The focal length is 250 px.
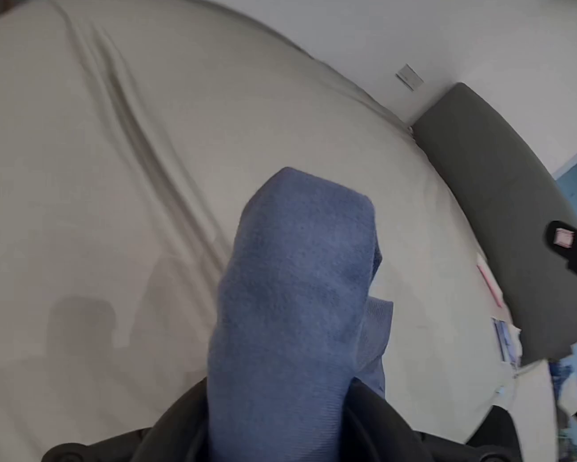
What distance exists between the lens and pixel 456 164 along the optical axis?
1.153 metres

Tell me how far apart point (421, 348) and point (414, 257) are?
0.603 feet

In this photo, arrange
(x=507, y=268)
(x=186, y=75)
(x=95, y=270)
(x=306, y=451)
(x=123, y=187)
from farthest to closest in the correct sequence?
(x=507, y=268), (x=186, y=75), (x=123, y=187), (x=95, y=270), (x=306, y=451)

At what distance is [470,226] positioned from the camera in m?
1.030

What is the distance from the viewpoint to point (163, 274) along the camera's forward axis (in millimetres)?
173

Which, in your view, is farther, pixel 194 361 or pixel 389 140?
pixel 389 140

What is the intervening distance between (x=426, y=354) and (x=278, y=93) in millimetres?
569

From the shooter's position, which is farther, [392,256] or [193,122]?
[392,256]

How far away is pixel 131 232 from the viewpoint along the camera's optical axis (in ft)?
0.576

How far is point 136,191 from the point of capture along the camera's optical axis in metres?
0.197

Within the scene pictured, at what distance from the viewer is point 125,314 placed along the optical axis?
14.1 centimetres

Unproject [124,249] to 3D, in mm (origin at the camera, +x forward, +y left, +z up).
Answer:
(165, 124, -11)

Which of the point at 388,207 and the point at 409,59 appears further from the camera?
the point at 409,59

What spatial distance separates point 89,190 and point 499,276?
131.4 centimetres

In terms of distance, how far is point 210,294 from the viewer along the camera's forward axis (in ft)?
0.611

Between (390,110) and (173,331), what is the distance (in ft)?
5.532

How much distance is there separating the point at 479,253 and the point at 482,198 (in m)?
0.306

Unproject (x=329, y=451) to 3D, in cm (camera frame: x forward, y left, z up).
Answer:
(5.8, -1.4, -6.9)

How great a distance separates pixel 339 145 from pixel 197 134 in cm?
32.2

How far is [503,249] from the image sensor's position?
2.835 feet

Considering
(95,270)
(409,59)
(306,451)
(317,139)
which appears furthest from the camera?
(409,59)

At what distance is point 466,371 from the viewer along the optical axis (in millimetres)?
352

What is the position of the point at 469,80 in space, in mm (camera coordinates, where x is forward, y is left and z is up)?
(1150, -1126, 982)
